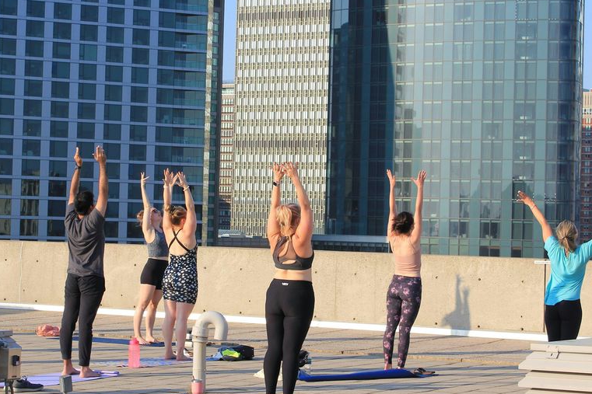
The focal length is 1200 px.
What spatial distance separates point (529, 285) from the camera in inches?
708

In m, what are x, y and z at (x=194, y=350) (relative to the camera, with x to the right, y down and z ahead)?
(-0.88, 1.34, 10.41)

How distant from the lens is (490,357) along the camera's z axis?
49.9 ft

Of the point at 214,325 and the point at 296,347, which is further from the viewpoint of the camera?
the point at 214,325

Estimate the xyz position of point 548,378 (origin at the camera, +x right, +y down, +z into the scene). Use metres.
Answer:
(1.61, 1.16, 7.72)

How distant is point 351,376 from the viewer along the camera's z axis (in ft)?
41.7

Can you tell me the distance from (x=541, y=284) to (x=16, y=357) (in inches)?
395

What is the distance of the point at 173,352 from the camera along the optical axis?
582 inches

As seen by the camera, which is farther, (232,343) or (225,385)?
(232,343)

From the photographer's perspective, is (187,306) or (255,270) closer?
(187,306)

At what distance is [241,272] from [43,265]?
4141mm

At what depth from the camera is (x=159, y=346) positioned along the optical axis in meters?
15.7

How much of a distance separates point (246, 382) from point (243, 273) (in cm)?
786

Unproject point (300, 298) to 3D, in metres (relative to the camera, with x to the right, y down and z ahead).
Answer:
(0.04, 0.84, 9.96)

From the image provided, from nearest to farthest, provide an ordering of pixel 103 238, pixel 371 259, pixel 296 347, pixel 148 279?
pixel 296 347
pixel 103 238
pixel 148 279
pixel 371 259

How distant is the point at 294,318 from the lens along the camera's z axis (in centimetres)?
994

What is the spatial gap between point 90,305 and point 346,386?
2.70 metres

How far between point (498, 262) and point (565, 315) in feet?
23.7

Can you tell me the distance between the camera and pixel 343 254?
1912cm

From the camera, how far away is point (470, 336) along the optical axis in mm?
18116

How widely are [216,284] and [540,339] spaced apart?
18.6ft

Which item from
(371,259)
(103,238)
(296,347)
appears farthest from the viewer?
(371,259)

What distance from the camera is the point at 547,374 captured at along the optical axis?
7.75m
